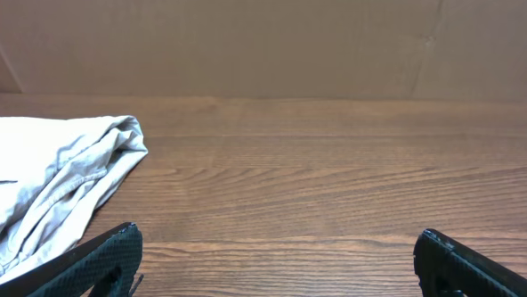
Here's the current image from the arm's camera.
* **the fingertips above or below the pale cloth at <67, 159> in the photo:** Below
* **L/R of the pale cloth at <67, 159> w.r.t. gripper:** Left
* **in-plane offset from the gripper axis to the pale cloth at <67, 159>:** 9.1 inches to the left, 3.4 inches down
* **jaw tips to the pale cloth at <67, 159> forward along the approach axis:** 7.7 inches
